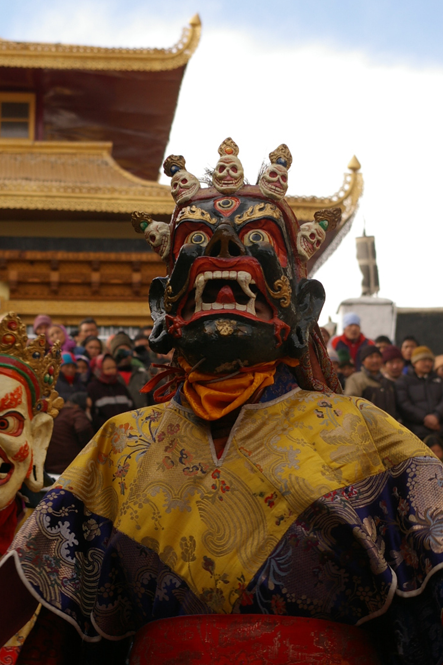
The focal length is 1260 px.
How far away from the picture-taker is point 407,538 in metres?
3.24

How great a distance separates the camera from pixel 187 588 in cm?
319

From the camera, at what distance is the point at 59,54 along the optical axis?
19043mm

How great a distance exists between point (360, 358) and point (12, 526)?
5.37 metres

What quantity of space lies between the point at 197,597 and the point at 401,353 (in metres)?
6.99

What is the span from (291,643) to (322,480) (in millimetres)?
417

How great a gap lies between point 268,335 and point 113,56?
16.5m

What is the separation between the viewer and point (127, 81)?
791 inches

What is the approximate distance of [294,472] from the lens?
328 centimetres

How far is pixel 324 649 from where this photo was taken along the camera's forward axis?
3.14 meters

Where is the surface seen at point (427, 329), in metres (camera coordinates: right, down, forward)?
(3.25, -0.04, 19.98)

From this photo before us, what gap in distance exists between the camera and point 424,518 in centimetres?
321

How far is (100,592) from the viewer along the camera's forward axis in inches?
134

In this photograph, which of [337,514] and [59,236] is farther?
[59,236]

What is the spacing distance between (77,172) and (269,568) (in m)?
15.9

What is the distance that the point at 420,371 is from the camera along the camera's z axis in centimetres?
914

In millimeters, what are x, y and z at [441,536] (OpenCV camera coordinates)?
(548, 508, 3164)

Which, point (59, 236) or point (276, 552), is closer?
point (276, 552)

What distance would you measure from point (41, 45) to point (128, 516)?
54.7 ft

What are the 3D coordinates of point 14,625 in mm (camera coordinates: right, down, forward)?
(-563, 799, 3435)
